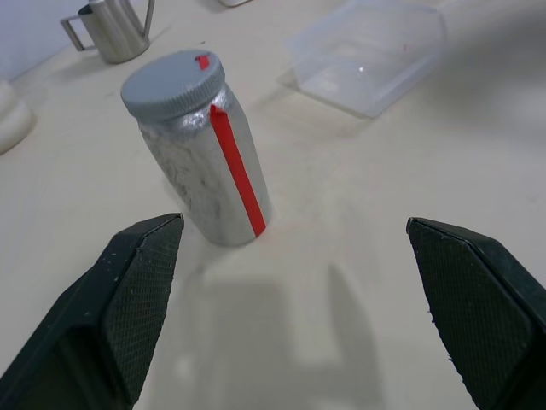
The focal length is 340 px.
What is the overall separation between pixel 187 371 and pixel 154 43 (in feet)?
1.77

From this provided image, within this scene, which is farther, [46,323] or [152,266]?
[152,266]

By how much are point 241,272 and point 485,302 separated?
15.5 centimetres

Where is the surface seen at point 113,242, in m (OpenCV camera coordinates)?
(-0.036, 0.008, 0.075)

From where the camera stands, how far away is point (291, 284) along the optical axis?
19.2 cm

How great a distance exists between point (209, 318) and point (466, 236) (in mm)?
151

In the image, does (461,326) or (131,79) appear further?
(131,79)

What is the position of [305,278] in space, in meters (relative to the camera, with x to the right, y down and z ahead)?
(0.019, 0.041, 0.192)

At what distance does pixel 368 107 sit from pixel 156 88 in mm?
182

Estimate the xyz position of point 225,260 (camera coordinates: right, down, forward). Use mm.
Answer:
(-30, 35, 216)

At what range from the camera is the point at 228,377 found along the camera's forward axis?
0.17 metres

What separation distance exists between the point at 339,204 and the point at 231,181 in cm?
7.6

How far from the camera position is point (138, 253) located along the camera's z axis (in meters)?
0.07

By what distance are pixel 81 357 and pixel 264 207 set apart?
16.0 cm

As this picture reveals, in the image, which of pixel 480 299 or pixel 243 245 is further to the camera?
pixel 243 245

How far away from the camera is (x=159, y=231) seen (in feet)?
0.28

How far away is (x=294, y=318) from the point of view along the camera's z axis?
177 millimetres

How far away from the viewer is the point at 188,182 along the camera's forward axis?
0.18m

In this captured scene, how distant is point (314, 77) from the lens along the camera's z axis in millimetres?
328

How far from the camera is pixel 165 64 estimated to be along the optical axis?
0.585 feet

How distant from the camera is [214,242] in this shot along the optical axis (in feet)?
0.73

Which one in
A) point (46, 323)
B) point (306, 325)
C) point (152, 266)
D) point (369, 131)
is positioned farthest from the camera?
point (369, 131)

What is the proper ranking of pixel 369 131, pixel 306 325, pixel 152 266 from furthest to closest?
pixel 369 131 → pixel 306 325 → pixel 152 266
